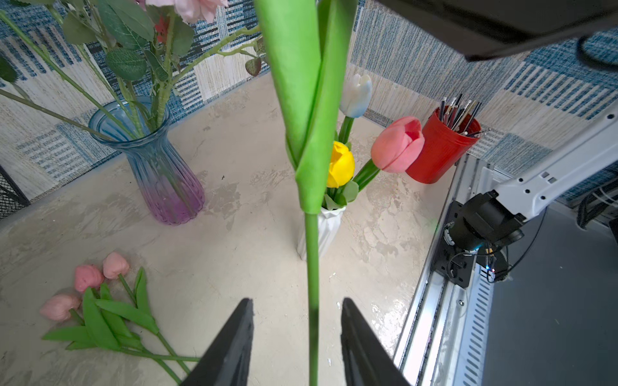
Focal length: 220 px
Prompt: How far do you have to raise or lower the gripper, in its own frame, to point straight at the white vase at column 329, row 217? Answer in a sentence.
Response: It's 3.4 inches down.

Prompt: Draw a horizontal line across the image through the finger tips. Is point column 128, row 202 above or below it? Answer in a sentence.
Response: In the image, point column 128, row 202 is above the finger tips.

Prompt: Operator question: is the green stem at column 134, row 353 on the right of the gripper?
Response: Nope.

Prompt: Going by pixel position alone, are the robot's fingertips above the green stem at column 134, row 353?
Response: Yep.

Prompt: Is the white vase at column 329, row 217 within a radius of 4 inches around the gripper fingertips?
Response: Nope.

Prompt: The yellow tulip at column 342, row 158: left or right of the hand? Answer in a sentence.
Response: It's right for the yellow tulip at column 342, row 158.

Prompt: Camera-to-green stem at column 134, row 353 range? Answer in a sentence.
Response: It's about 12.5 inches away.

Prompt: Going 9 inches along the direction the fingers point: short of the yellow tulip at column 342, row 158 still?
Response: Nope.

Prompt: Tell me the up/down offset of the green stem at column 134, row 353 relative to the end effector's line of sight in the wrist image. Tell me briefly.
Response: Just 10.3 inches down.

